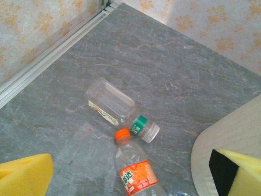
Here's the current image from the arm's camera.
From the viewpoint of this photo, the surface at (135, 12) is 0.546 m away.
In camera coordinates, the surface at (34, 89) has a depth of 0.356 m.
The camera depth at the surface at (123, 168) is 0.275 m.
Looking through the camera, the surface at (139, 97) is about 0.394 m away.
The surface at (42, 74) lies at a distance from the surface at (141, 55) of about 0.260 m.
Checking the surface at (254, 49) against the surface at (42, 74), the farther from the camera turns out to be the surface at (254, 49).
From where the picture was taken, the surface at (141, 55) is about 0.458 m away.
